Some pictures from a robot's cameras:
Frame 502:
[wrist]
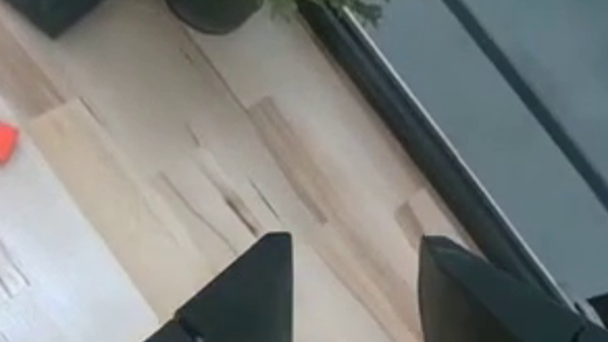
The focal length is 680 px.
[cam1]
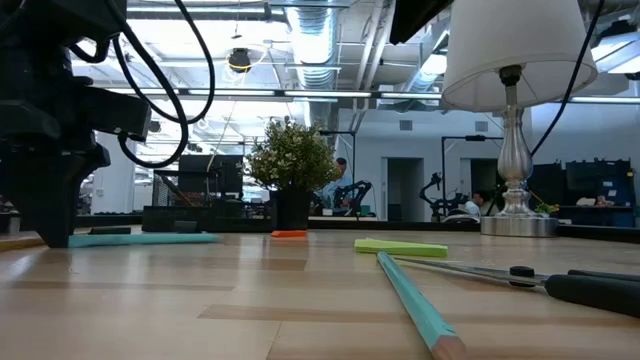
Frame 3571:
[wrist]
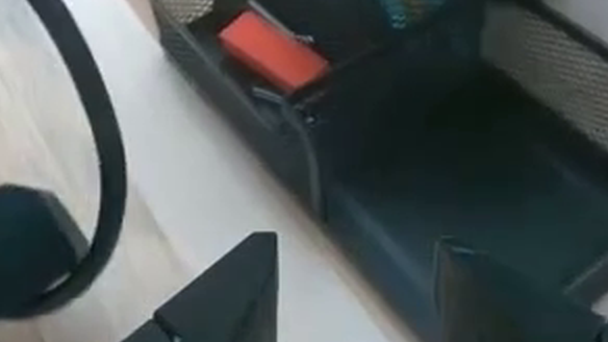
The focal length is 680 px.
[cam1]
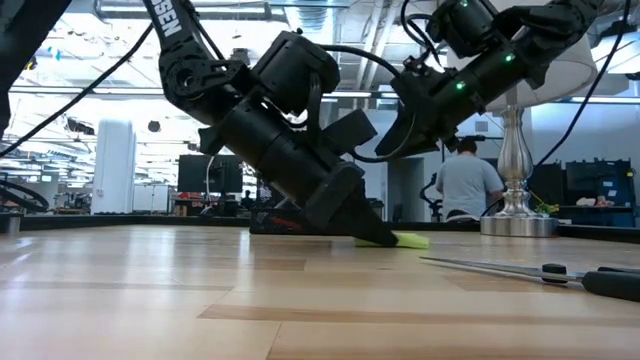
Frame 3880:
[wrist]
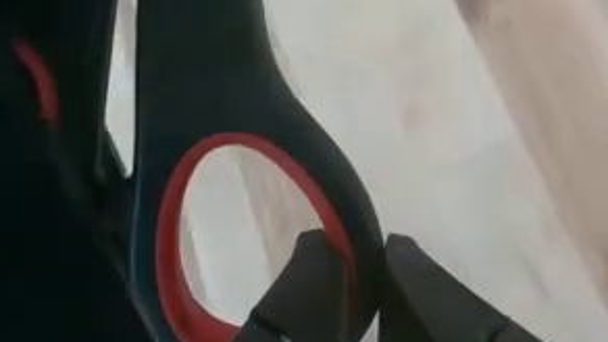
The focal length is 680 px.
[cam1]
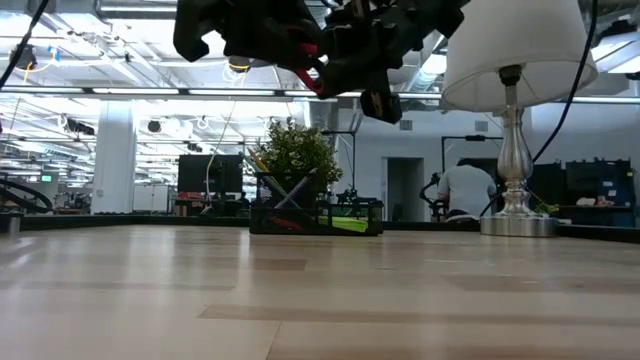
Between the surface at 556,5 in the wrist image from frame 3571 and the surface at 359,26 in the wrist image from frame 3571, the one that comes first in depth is the surface at 359,26 in the wrist image from frame 3571.
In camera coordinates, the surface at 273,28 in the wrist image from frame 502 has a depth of forty-nine centimetres.
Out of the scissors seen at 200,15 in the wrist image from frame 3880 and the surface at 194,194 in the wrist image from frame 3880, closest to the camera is the scissors seen at 200,15 in the wrist image from frame 3880.
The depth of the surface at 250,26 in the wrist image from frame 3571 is twenty-nine centimetres.
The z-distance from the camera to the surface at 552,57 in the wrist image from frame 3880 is twenty-five centimetres.
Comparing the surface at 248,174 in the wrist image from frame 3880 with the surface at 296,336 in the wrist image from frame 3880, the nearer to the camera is the surface at 296,336 in the wrist image from frame 3880.
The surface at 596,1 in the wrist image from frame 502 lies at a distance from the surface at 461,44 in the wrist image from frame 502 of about eighty-one centimetres.
